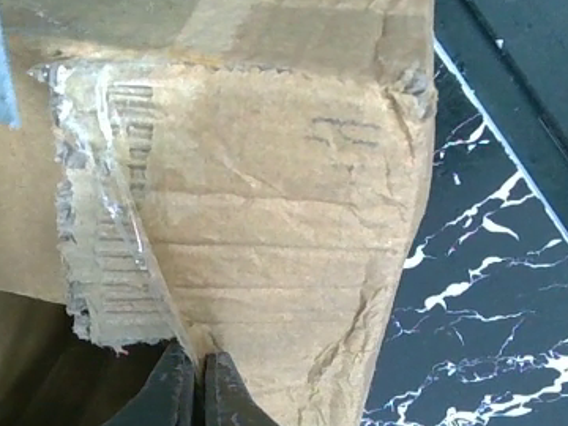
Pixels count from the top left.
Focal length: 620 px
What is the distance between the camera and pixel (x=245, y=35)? About 0.117 m
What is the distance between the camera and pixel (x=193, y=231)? About 0.124 m
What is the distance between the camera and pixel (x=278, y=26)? About 0.121 m
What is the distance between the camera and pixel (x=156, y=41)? About 0.114 m
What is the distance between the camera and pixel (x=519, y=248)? About 0.353 m
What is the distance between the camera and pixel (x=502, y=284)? About 0.367 m
